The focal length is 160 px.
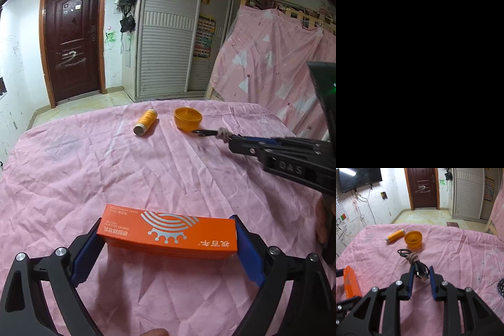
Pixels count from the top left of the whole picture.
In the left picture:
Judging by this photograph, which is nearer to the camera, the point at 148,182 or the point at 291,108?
the point at 148,182

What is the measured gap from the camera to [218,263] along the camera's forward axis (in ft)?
0.349

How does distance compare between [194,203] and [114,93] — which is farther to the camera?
[114,93]

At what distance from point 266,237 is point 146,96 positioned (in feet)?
6.946

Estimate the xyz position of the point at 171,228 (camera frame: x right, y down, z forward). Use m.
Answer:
(0.002, 0.038, 0.094)

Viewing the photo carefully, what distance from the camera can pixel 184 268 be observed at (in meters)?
0.103

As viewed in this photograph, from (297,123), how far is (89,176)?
1.367 meters

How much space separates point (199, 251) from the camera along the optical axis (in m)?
0.087

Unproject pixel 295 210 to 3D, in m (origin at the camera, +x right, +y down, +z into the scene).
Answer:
(0.163, 0.051, 0.148)

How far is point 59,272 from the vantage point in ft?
0.159

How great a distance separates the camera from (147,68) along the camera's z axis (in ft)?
5.379

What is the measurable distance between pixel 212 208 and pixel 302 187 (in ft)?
0.551

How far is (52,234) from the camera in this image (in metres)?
0.103

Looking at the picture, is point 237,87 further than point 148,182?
Yes

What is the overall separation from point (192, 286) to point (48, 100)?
2679mm

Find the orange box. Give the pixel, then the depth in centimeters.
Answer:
(169, 238), 8.9 centimeters

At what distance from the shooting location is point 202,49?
1757 millimetres

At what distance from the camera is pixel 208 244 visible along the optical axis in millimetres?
87
